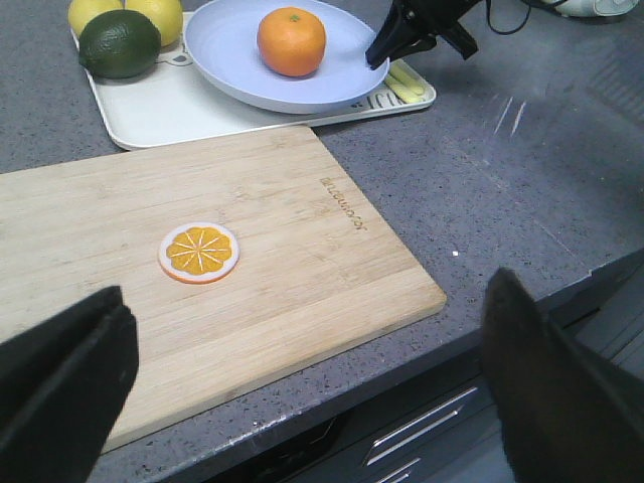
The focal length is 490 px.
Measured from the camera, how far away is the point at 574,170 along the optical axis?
53.3 cm

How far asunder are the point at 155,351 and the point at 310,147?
0.246 meters

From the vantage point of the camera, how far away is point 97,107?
0.493 m

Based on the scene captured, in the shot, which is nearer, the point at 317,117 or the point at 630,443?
the point at 630,443

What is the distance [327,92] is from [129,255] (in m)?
0.311

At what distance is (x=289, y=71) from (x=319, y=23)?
0.065 meters

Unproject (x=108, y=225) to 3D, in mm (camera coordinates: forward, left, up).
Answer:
(371, 160, -5)

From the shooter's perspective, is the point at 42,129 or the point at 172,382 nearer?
the point at 172,382

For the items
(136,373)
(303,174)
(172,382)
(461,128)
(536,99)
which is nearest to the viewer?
(136,373)

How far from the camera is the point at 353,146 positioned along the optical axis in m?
0.511

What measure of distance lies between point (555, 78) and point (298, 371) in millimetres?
580

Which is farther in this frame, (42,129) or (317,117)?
(317,117)

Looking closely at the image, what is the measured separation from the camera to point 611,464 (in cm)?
6.8

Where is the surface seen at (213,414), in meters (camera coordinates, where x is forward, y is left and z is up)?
(0.298, 0.065, -0.117)

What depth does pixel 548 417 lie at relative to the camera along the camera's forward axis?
8.0 cm

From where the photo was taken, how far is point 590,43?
0.808m

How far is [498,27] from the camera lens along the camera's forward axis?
80.0 centimetres

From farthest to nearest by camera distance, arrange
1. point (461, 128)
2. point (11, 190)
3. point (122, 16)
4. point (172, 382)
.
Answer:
point (461, 128) → point (122, 16) → point (11, 190) → point (172, 382)

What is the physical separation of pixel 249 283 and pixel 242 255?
2.7 cm

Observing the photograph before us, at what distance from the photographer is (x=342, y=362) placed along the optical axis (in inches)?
13.17

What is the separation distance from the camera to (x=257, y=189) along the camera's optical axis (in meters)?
0.426

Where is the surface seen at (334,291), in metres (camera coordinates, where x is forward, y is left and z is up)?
(0.362, -0.009, -0.053)

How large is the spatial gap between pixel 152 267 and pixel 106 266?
0.100 ft
